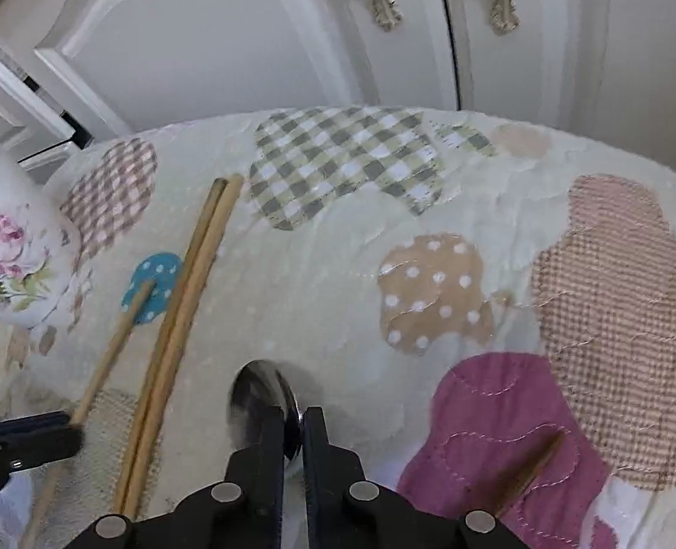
If you measured from the camera, would the spoon at (261,397) or the spot at pixel (305,219) be closer?
The spoon at (261,397)

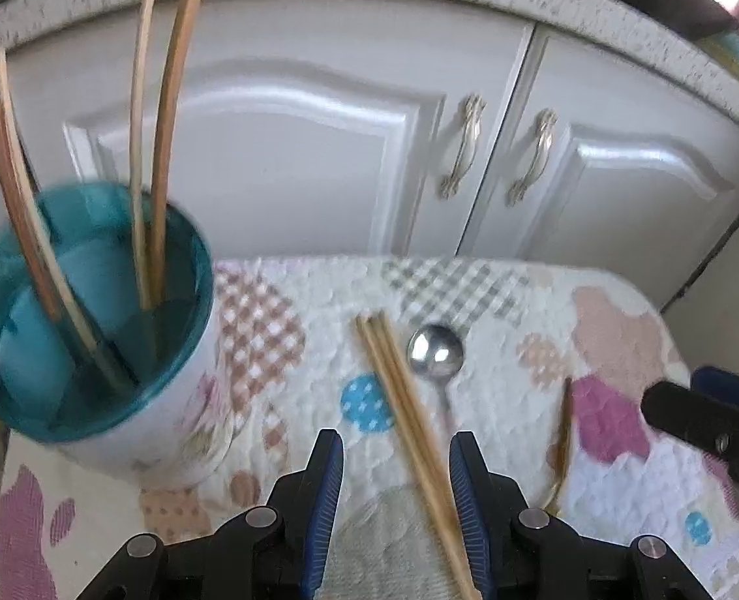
If you measured from the camera, would the spot at pixel (252,230) or the floral utensil holder at (93,313) be closer?
The floral utensil holder at (93,313)

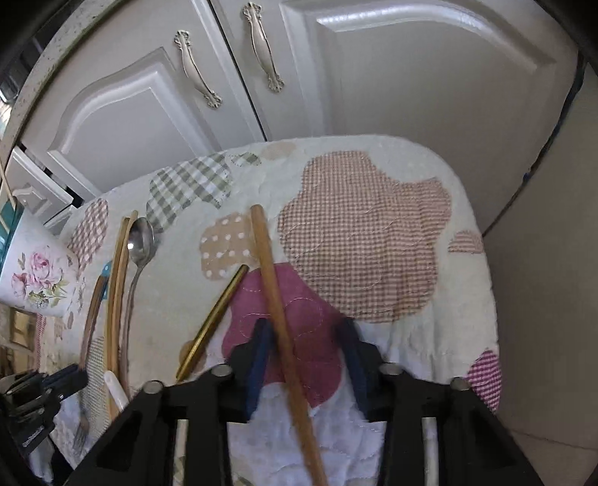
If you measured from the camera, would the single wooden chopstick at (277,301) or the spot at pixel (351,409) be closer?
The spot at pixel (351,409)

